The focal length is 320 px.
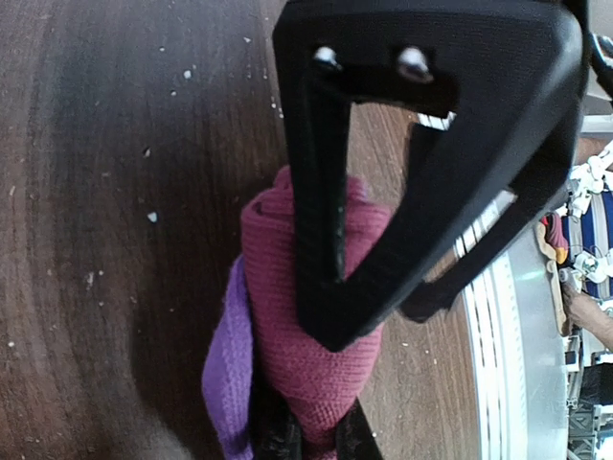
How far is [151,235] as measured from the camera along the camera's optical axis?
9.1cm

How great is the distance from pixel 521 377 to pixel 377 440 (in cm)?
24.5

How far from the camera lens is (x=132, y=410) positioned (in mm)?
73

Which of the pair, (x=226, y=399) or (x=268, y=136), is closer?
(x=226, y=399)

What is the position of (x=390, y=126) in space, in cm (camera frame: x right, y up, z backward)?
(5.0, 7.6, -20.3)

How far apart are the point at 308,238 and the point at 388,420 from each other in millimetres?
114

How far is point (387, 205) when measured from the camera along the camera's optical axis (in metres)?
0.176

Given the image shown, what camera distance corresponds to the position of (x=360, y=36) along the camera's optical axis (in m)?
0.053

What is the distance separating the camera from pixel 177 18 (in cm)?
11.1

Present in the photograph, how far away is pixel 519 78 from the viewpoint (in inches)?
1.42

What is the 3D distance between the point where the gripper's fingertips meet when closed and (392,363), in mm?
67

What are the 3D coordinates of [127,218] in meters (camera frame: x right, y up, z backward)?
(-0.057, 0.007, -0.086)

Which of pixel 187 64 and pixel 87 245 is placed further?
pixel 187 64

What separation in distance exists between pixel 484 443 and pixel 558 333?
426 millimetres

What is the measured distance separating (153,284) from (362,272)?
6.2 centimetres

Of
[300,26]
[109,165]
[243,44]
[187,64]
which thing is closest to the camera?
[300,26]

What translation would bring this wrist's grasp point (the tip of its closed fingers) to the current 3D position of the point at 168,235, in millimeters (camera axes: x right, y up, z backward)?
(-47, 54, -1)

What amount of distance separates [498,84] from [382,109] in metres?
0.176

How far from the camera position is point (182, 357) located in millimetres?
87

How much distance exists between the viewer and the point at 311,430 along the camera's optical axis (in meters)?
0.074

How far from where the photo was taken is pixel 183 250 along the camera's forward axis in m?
0.096

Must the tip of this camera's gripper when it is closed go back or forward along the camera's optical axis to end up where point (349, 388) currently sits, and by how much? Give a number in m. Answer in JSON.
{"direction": "back", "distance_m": 0.017}

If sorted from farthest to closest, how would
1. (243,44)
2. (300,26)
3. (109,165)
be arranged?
(243,44)
(109,165)
(300,26)

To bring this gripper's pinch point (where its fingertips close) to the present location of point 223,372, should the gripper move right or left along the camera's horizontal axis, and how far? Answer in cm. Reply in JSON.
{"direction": "left", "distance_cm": 2.3}

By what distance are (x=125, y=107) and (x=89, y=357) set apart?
81mm

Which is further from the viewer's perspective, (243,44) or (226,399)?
(243,44)

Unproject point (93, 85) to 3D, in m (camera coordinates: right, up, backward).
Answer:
(-0.076, 0.053, -0.084)
